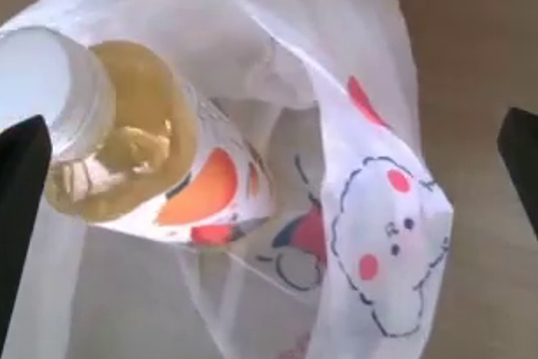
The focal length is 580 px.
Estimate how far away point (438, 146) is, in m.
0.31
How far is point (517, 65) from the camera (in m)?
0.30
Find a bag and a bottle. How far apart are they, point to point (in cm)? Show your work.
Bag: at (234, 351), depth ≈ 30.3 cm
Bottle: at (155, 169), depth ≈ 20.4 cm
Offset across the image ≈ 10.2 cm
Depth offset = 30.3 - 20.4 = 9.9 cm
Distance = √(offset across the image² + depth offset²) = √(10.2² + 9.9²) = 14.2 cm
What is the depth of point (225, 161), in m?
0.25
